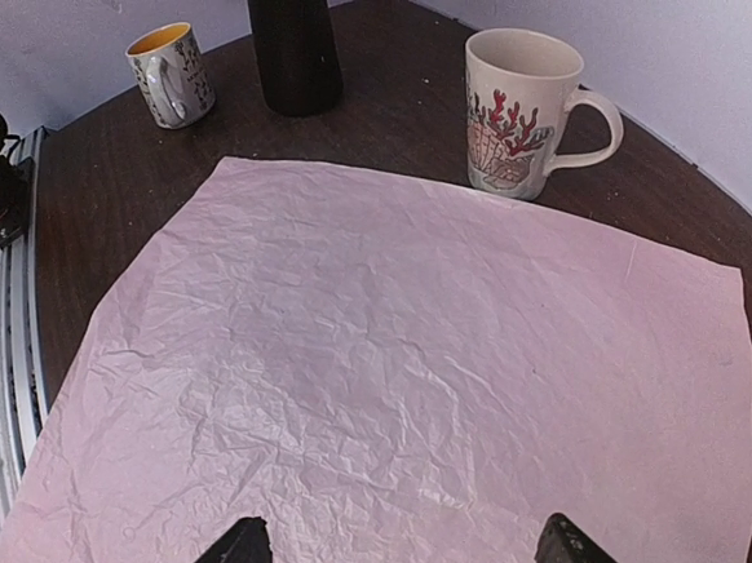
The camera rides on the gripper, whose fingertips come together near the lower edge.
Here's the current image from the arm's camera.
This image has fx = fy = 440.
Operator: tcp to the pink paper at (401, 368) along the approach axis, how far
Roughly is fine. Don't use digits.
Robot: one hundred ninety-eight millimetres
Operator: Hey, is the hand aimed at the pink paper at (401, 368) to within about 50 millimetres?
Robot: no
